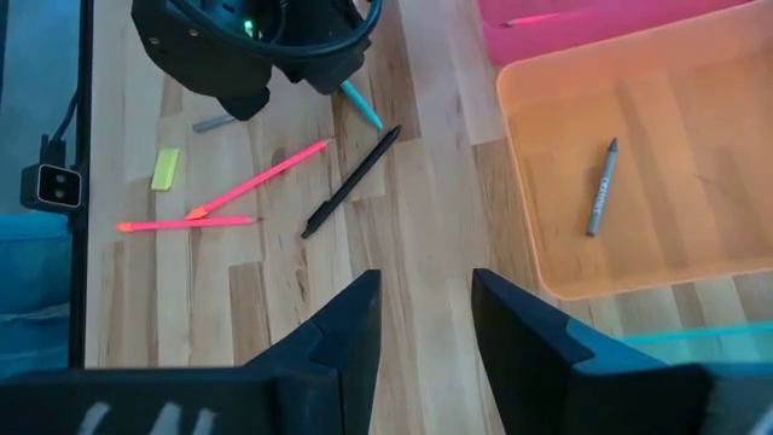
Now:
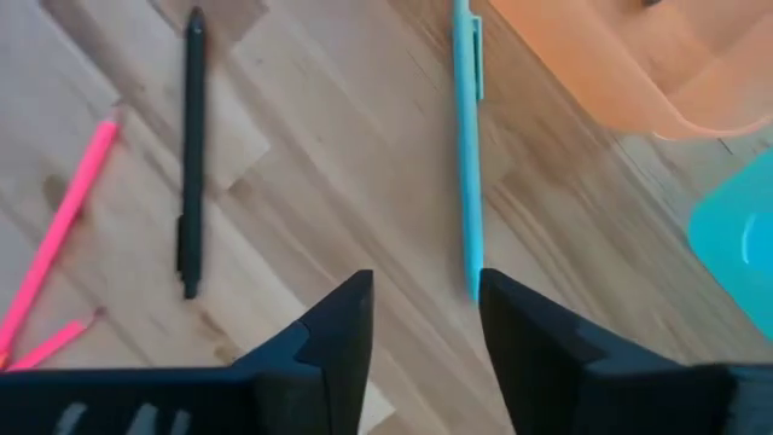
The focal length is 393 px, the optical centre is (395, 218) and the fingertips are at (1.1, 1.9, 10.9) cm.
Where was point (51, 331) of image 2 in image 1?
[233, 214]
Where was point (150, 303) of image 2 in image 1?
[283, 229]
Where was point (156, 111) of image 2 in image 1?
[345, 150]
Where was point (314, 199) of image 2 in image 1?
[388, 228]
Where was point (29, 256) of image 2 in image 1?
[248, 177]
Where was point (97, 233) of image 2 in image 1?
[283, 184]
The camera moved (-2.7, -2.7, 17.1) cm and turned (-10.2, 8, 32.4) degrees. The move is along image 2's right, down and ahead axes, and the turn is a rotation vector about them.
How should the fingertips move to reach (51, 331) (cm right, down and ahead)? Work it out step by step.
In image 1: (233, 214)
Lens distortion: small
Corrected for the turn = (233, 214) rotated by (10.2, -8, -32.4) degrees = (173, 254)
Disparity in x = 173 − 51 = 122 px
Pixels from centre = 173 − 395 = -222 px
Depth = (focal length × move right − pixels from centre × move ahead) ÷ disparity = (393 × (-2.7) − (-222) × 17.1) ÷ 122 = (-1061.1 − (-3796.2)) ÷ 122 = 2735.1 ÷ 122 = 22.4 cm
Right of the camera ≈ -19.9 cm
Down from the camera ≈ 6.6 cm
From the fingertips = (right, down, depth) − fingertips = (-19.9, 6.6, 22.4) − (1.1, 1.9, 10.9) = (-21.0, 4.7, 11.5) cm
Between the fingers? no
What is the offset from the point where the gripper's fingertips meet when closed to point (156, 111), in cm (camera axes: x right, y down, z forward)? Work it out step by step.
In image 1: (345, 150)
Lens distortion: small
Corrected for the turn = (345, 150) rotated by (10.2, -8, -32.4) degrees = (236, 132)
Disparity in x = 236 − 156 = 80 px
Pixels from centre = 236 − 395 = -159 px
Depth = (focal length × move right − pixels from centre × move ahead) ÷ disparity = (393 × (-2.7) − (-159) × 17.1) ÷ 80 = (-1061.1 − (-2718.9)) ÷ 80 = 1657.8 ÷ 80 = 20.7 cm
Right of the camera ≈ -12.7 cm
Down from the camera ≈ -5.7 cm
From the fingertips = (right, down, depth) − fingertips = (-12.7, -5.7, 20.7) − (1.1, 1.9, 10.9) = (-13.8, -7.6, 9.8) cm
Between the fingers? no
